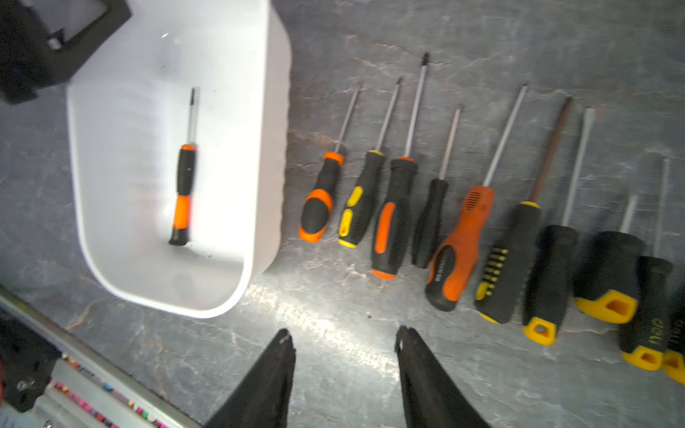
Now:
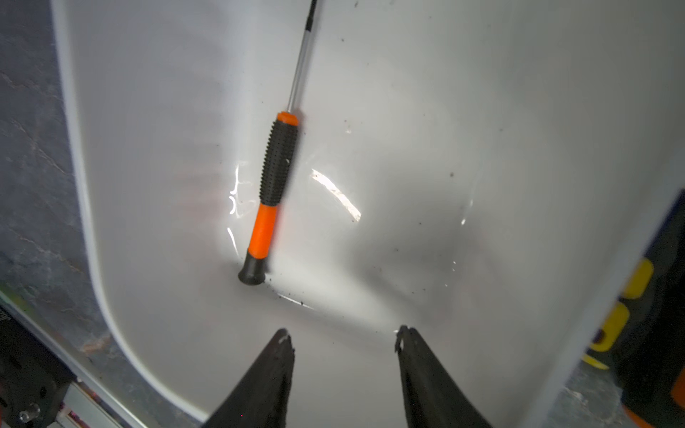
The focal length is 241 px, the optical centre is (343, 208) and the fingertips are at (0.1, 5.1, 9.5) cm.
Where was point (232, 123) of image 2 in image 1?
[161, 155]
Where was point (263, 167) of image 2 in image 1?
[177, 174]
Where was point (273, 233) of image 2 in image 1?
[188, 214]
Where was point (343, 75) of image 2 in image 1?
[214, 123]
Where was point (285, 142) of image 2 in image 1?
[187, 159]
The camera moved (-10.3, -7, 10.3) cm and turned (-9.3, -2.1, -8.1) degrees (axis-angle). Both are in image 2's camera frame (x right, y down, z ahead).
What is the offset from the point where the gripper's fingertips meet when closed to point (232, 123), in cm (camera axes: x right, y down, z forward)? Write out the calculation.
In image 1: (161, 155)
Lens distortion: small
Without the rotation = (161, 155) rotated by (9.3, 2.1, 8.1) degrees = (177, 88)
Shift in x = 177 - 232 = -55 px
Pixels from centre = 177 - 343 = -166 px
Depth = (focal length * move right - pixels from centre * move ahead) / shift = (241 * (-10.3) - (-166) * 10.3) / (-55) = (-2482.3 - (-1709.8)) / (-55) = -772.5 / (-55) = 14.0 cm
Right of the camera ~ -6.5 cm
Down from the camera ~ -4.6 cm
From the fingertips = (right, down, depth) - fingertips = (-6.5, -4.6, 14.0) - (0.1, 5.1, 9.5) = (-6.6, -9.7, 4.5) cm
Between the fingers? no
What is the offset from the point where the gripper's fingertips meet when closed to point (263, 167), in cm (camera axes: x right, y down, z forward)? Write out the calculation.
In image 1: (177, 174)
Lens distortion: small
Without the rotation = (177, 174) rotated by (9.3, 2.1, 8.1) degrees = (192, 111)
Shift in x = 192 - 263 = -71 px
Pixels from centre = 192 - 343 = -151 px
Depth = (focal length * move right - pixels from centre * move ahead) / shift = (241 * (-10.3) - (-151) * 10.3) / (-71) = (-2482.3 - (-1555.3)) / (-71) = -927 / (-71) = 13.1 cm
Right of the camera = (x - centre x) * depth / focal length = (263 - 343) * 13.1 / 241 = -4.3 cm
Down from the camera = (y - centre y) * depth / focal length = (167 - 208) * 13.1 / 241 = -2.2 cm
From the fingertips = (right, down, depth) - fingertips = (-4.3, -2.2, 13.1) - (0.1, 5.1, 9.5) = (-4.4, -7.3, 3.6) cm
Between the fingers? no
